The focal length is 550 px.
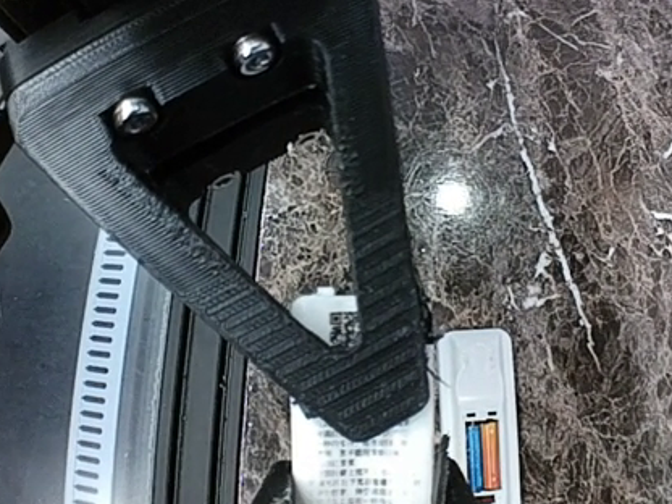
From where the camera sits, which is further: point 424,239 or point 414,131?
point 414,131

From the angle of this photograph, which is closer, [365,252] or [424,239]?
[365,252]

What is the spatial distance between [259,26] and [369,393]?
6.0 centimetres

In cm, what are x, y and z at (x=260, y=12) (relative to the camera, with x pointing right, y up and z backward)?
(-1.2, 3.7, -8.0)

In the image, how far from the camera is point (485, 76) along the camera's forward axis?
0.423 m

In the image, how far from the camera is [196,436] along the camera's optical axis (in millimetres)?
352

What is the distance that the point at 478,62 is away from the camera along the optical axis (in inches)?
16.87

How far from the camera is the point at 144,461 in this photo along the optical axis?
1.133 ft

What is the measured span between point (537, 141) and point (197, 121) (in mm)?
366

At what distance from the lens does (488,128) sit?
40.9 cm

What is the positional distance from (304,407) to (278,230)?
30.9 centimetres

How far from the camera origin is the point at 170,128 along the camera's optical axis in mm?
89

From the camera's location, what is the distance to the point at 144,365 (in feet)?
1.200

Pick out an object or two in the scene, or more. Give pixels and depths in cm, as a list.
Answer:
- printed cover (361, 493): 8.7 cm
- remote (482, 372): 33.4 cm

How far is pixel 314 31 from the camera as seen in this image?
8.1 cm

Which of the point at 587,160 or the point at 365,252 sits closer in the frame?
the point at 365,252

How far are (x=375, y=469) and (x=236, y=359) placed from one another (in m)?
0.291

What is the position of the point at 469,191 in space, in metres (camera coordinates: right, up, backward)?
(0.097, 0.044, -0.394)
